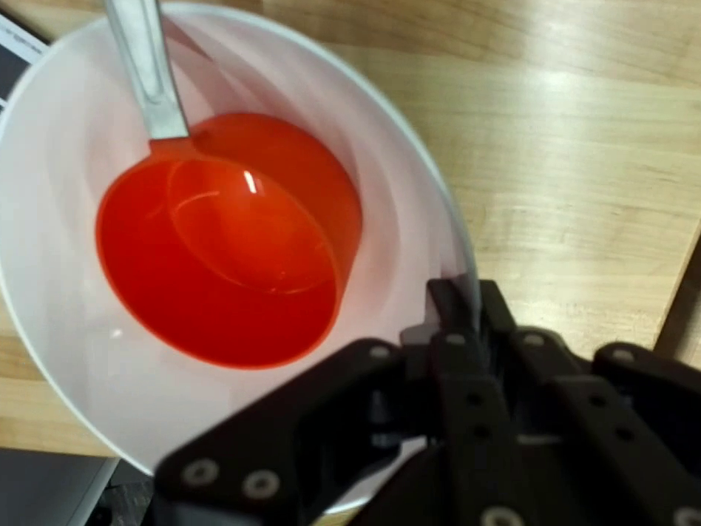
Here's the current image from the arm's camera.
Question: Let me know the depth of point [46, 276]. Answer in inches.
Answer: 8.2 in

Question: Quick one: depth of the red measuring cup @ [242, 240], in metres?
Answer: 0.227 m

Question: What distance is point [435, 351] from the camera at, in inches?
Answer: 4.8 in

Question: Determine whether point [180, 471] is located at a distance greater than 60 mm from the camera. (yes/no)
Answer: yes

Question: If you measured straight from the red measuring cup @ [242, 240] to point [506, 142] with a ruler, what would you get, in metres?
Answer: 0.123 m

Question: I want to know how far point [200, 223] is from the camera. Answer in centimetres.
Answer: 22.3 cm

